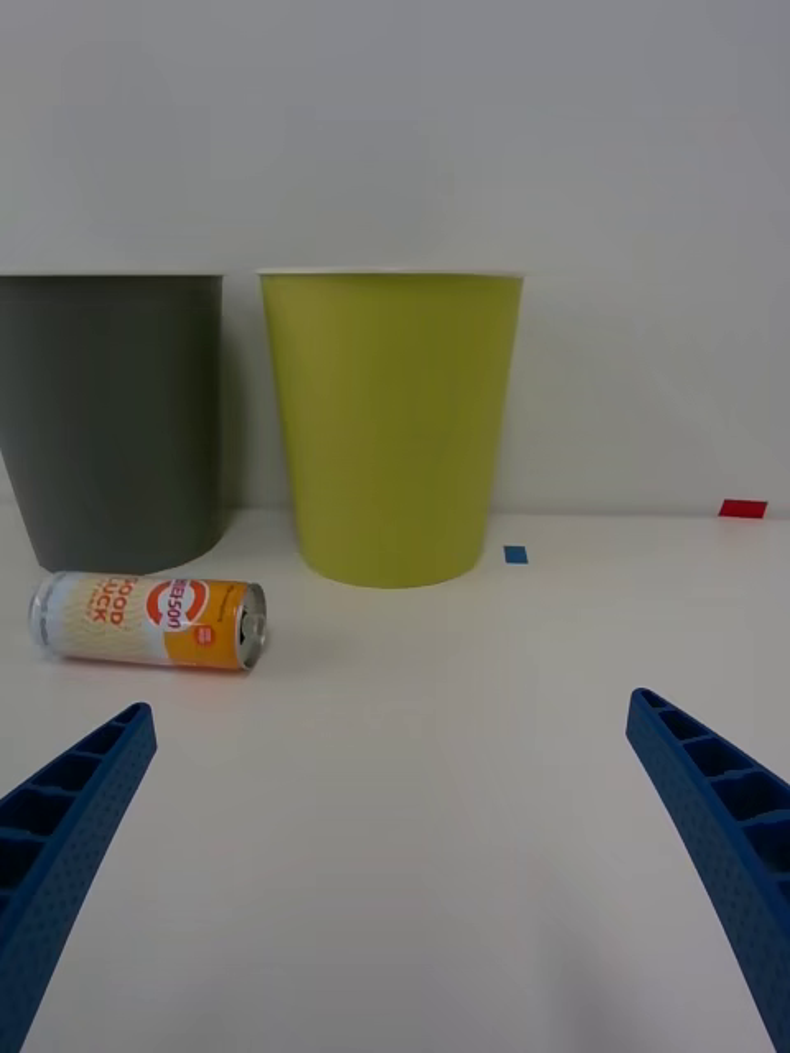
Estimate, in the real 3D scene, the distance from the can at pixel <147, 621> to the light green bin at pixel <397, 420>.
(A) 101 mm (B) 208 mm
(B) 208 mm
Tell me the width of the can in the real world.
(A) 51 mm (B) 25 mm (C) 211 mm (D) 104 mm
(A) 51 mm
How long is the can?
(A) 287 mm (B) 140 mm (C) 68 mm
(B) 140 mm
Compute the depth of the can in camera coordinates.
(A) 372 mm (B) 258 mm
(A) 372 mm
